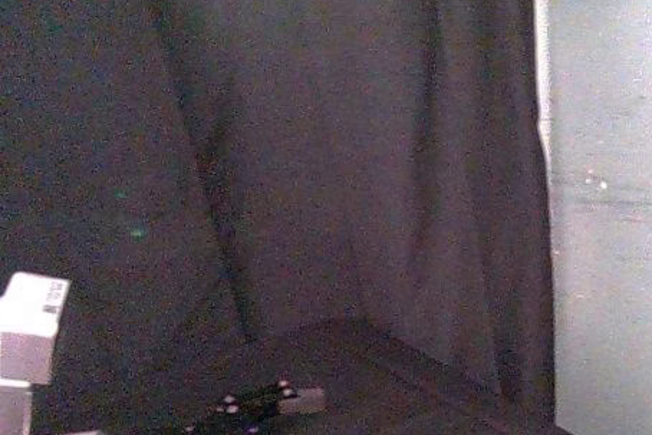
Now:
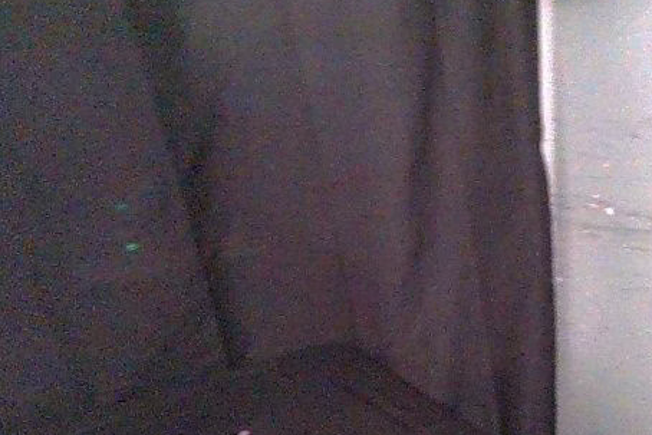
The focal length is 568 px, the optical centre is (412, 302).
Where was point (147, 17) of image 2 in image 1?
[166, 11]
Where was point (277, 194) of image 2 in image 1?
[290, 177]
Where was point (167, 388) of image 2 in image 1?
[190, 363]
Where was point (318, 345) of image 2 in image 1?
[330, 320]
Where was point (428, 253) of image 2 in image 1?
[433, 230]
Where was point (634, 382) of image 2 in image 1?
[629, 347]
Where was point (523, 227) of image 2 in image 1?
[522, 204]
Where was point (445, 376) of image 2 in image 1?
[451, 348]
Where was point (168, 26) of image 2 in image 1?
[186, 18]
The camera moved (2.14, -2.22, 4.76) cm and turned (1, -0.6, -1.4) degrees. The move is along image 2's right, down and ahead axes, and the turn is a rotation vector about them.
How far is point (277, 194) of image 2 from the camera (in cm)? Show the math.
Match in image 1: (290, 177)
Lens distortion: small
Corrected for the turn = (290, 177) rotated by (-1, 0.6, 1.4) degrees = (300, 185)
Disparity in x = 300 - 277 = 23 px
Pixels from centre = 300 - 412 = -112 px
Depth = (focal length * move right - pixels from centre * move ahead) / disparity = (568 * 2.14 - (-112) * 4.76) / 23 = (1215.52 - (-533.12)) / 23 = 1748.64 / 23 = 76.0 cm
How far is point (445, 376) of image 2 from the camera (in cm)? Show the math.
Match in image 1: (451, 348)
Lens distortion: small
Corrected for the turn = (451, 348) rotated by (-1, 0.6, 1.4) degrees = (456, 359)
Disparity in y = 359 - 376 = -17 px
Pixels from centre = 359 - 302 = 57 px
Depth = (focal length * move down - pixels from centre * move ahead) / disparity = (568 * (-2.22) - 57 * 4.76) / (-17) = (-1260.96 - 271.32) / (-17) = -1532.28 / (-17) = 90.1 cm
